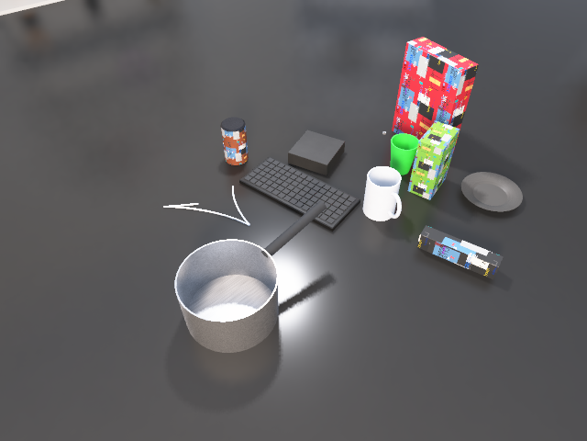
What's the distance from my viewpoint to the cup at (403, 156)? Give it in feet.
about 4.2 feet
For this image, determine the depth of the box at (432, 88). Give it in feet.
about 4.2 feet
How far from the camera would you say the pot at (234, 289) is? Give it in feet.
about 3.5 feet
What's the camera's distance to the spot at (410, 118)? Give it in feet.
about 4.5 feet
